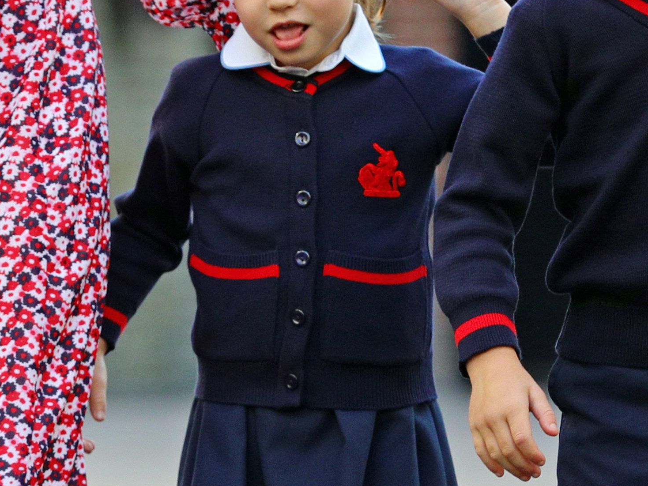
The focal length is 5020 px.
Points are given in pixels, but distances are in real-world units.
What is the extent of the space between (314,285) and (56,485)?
1.64 feet

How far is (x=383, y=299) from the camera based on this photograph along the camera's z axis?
729 cm

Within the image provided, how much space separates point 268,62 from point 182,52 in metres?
15.2

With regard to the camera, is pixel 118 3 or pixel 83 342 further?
pixel 118 3

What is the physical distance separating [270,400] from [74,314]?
311 mm

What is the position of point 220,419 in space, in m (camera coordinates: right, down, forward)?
(-0.15, 0.26, 7.29)

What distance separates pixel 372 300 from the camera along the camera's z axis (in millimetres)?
7264

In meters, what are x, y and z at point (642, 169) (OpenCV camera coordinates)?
(0.44, -0.10, 6.88)

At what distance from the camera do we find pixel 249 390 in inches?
285

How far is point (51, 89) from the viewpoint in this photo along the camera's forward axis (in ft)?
23.7

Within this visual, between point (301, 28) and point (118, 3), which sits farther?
point (118, 3)

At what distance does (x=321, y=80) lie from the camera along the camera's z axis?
291 inches

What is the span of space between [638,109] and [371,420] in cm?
67

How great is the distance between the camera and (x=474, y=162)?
691 centimetres

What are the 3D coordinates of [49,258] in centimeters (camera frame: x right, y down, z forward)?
(-39, 2, 707)

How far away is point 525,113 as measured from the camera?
6.91m

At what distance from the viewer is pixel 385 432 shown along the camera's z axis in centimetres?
730

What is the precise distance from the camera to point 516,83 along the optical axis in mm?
6920

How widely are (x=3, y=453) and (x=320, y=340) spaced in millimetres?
543

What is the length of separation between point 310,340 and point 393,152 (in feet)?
1.06
